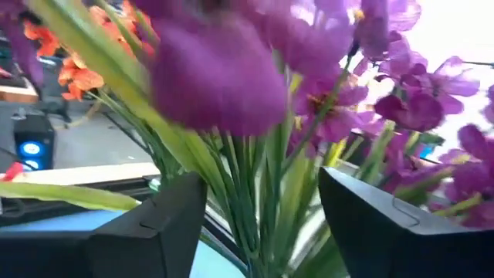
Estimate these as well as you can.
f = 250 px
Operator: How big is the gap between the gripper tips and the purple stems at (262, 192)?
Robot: Around 0.6cm, I'd say.
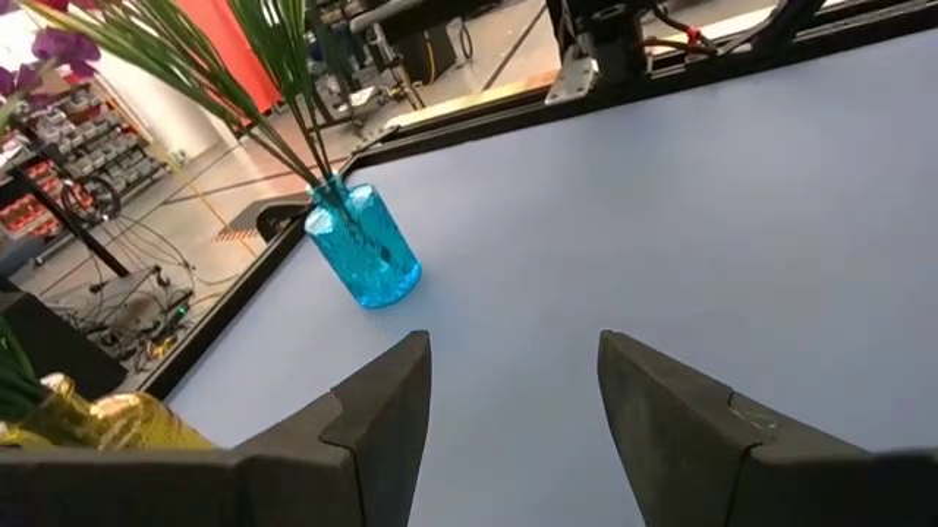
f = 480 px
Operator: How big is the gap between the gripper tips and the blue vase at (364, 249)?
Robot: Around 27.5cm, I'd say.
